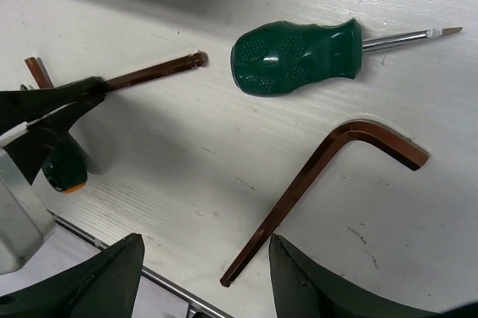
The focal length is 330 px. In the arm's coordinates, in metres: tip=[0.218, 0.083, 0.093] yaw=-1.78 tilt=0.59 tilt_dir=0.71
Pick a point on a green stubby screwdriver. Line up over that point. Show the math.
Green stubby screwdriver: at (281, 57)
Where the gripper would land: (273, 169)
Offset right in the image ≈ 0.008 m
Offset up in the image ≈ 0.071 m
Image right, in the arm's axes = (cos(yaw), sin(yaw)) = (cos(-1.78), sin(-1.78)) = (-0.208, -0.978)
Image up, in the arm's axes = (-sin(yaw), cos(yaw)) = (0.978, -0.208)
Move = offset right * image right + offset up * image up = 0.008 * (-0.208, -0.978) + 0.071 * (0.978, -0.208) = (0.068, -0.023) m
Target = tip + move = (0.218, 0.083) + (0.068, -0.023) = (0.286, 0.060) m
Length of the move = sqrt(0.068^2 + (-0.023)^2) = 0.072 m
Lined up to begin with (within 0.02 m)? 0.072 >= 0.02, so no
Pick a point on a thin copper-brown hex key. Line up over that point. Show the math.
Thin copper-brown hex key: at (369, 131)
Where the gripper would land: (273, 169)
Offset right in the image ≈ 0.052 m
Offset up in the image ≈ 0.037 m
Image right, in the arm's axes = (cos(yaw), sin(yaw)) = (cos(-1.78), sin(-1.78)) = (-0.208, -0.978)
Image up, in the arm's axes = (-sin(yaw), cos(yaw)) = (0.978, -0.208)
Move = offset right * image right + offset up * image up = 0.052 * (-0.208, -0.978) + 0.037 * (0.978, -0.208) = (0.025, -0.059) m
Target = tip + move = (0.218, 0.083) + (0.025, -0.059) = (0.243, 0.024) m
Length of the move = sqrt(0.025^2 + (-0.059)^2) = 0.064 m
Lined up to begin with (within 0.02 m)? 0.064 >= 0.02, so no
